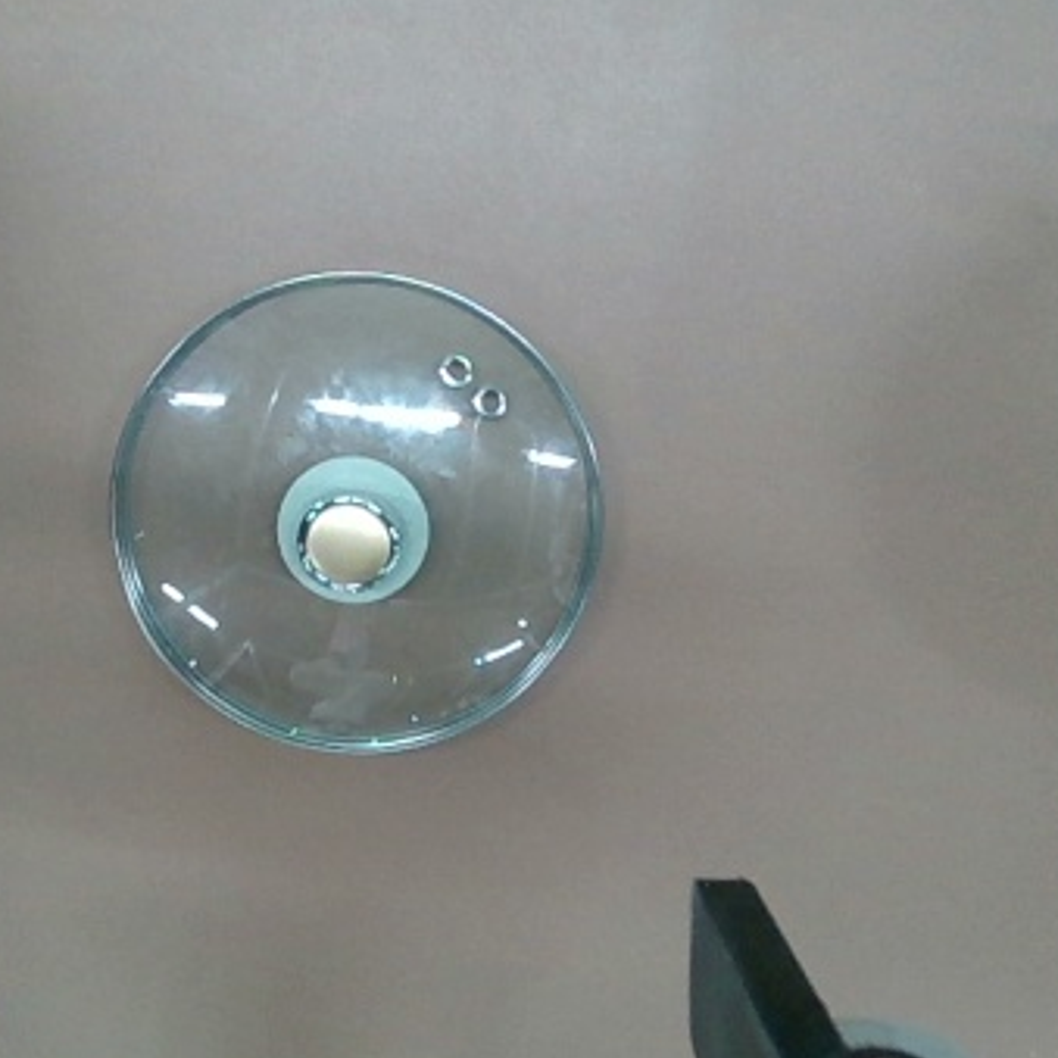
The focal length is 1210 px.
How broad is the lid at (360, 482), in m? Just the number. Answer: 0.239
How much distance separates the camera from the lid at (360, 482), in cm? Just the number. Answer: 55.5
